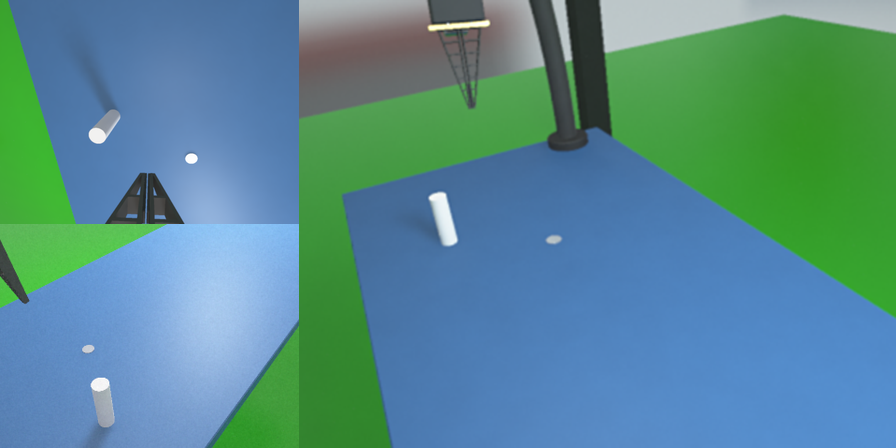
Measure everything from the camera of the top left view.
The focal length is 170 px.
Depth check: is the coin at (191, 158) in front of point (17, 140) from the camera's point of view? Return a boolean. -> True
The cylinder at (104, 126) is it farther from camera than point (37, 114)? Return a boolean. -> False
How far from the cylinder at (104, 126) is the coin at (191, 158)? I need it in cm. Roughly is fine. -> About 19 cm
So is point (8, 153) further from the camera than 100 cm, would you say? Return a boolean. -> True
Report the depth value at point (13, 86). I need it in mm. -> About 1292 mm
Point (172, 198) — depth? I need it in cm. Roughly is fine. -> About 38 cm
